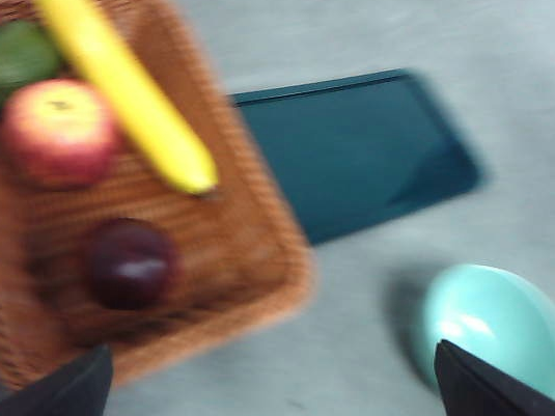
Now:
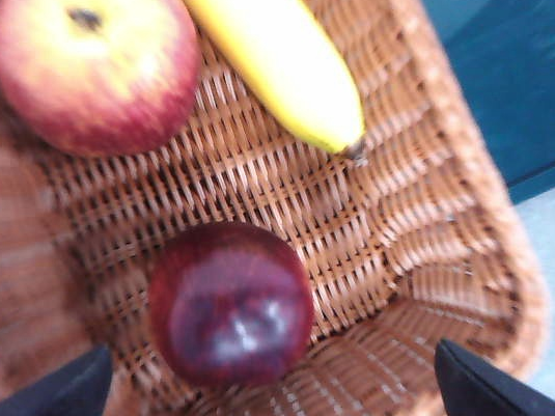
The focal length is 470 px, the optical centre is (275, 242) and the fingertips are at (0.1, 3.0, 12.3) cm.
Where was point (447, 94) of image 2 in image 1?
[247, 163]
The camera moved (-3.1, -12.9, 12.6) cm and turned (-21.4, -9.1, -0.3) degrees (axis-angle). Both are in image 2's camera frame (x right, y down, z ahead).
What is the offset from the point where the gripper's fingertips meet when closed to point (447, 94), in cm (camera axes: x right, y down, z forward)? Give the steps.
Same point in image 1: (247, 163)
Lens distortion: small
Without the rotation = (247, 163) rotated by (21.4, 9.1, 0.3) degrees = (325, -41)
Parallax in y = -41 - 94 = -135 px
Pixels from centre = -41 - 242 = -283 px
Depth = (focal length * move down - pixels from centre * move ahead) / parallax = (470 * (-12.9) - (-283) * 12.6) / (-135) = (-6063 - (-3565.8)) / (-135) = -2497.2 / (-135) = 18.5 cm
Right of the camera = (x - centre x) * depth / focal length = (447 - 275) * 18.5 / 470 = 6.8 cm
Down from the camera = (y - centre y) * depth / focal length = (94 - 242) * 18.5 / 470 = -5.8 cm
From the fingertips = (right, down, depth) - fingertips = (6.8, -5.8, 18.5) - (0.1, 3.0, 12.3) = (6.7, -8.8, 6.2) cm
Between the fingers? no
